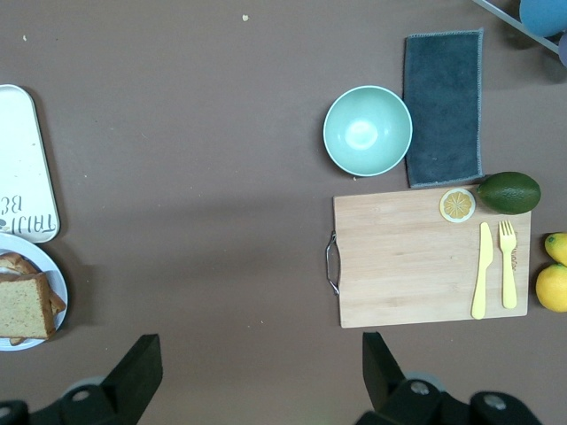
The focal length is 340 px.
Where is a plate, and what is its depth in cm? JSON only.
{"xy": [11, 243], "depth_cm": 57.3}
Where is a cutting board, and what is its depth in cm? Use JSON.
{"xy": [408, 260], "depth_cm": 59.0}
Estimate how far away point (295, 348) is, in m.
0.63
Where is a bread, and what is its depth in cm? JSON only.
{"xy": [27, 314], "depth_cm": 55.1}
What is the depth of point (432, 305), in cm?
60.3
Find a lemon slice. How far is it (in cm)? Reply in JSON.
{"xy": [457, 204], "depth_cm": 57.0}
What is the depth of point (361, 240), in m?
0.59
